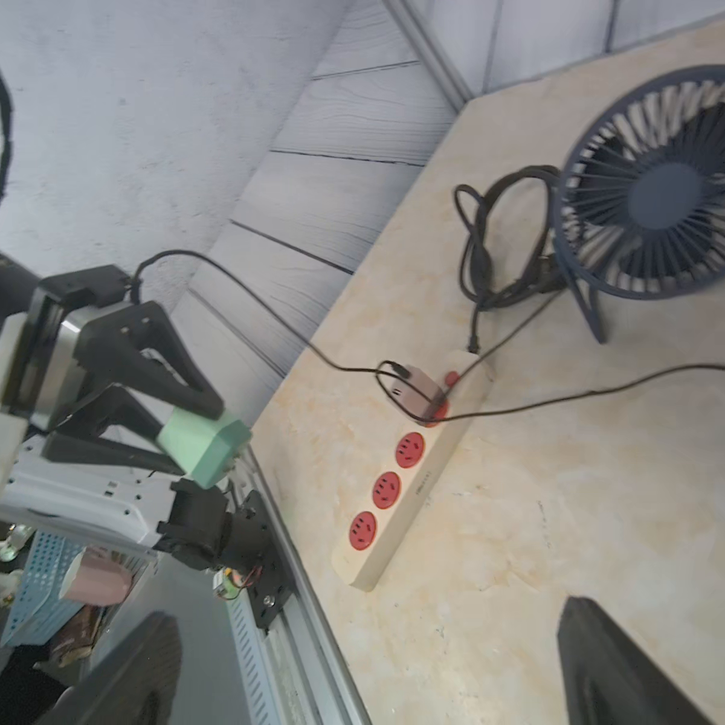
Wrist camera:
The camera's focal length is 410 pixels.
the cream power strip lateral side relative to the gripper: right
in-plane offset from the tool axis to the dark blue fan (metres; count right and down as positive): 0.212, -0.077
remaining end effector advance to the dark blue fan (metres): 0.229
